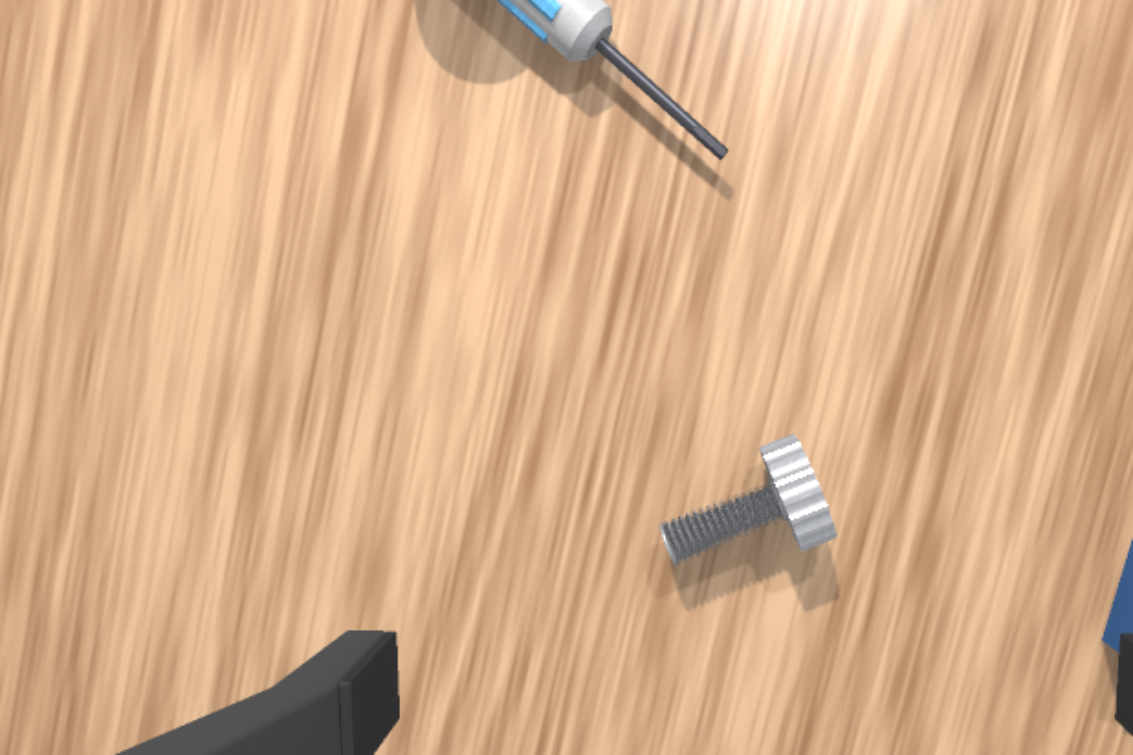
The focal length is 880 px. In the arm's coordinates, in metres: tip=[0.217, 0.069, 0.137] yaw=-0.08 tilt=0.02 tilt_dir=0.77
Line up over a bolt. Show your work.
Bolt: pixel (780, 499)
Going straight down, the gripper lands at: (726, 529)
Offset right in the image ≈ 0.013 m
Offset up in the image ≈ 0.008 m
Image right, in the arm's axes = (cos(yaw), sin(yaw)) = (cos(-0.08), sin(-0.08)) = (0.997, -0.080)
Image up, in the arm's axes = (-sin(yaw), cos(yaw)) = (0.080, 0.997)
Move = offset right · image right + offset up · image up = 0.013 · (0.997, -0.080) + 0.008 · (0.080, 0.997) = (0.014, 0.007) m
Goal = tip + move = (0.217, 0.069) + (0.014, 0.007) = (0.231, 0.076) m
Length of the move = √(0.014² + 0.007²) = 0.016 m
Lined up before the move (within 0.02 m)? 0.016 < 0.02, so yes
